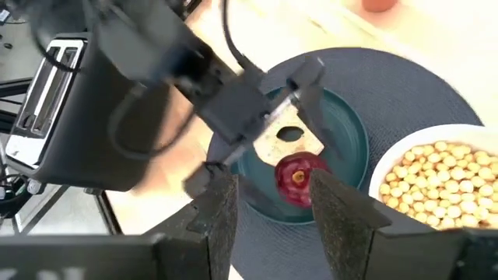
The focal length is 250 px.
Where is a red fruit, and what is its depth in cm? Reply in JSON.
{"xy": [294, 166], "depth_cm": 29.2}
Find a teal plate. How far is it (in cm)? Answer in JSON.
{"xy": [341, 117], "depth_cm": 34.8}
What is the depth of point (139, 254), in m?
0.04
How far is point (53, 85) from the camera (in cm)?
37.6
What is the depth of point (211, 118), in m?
0.24
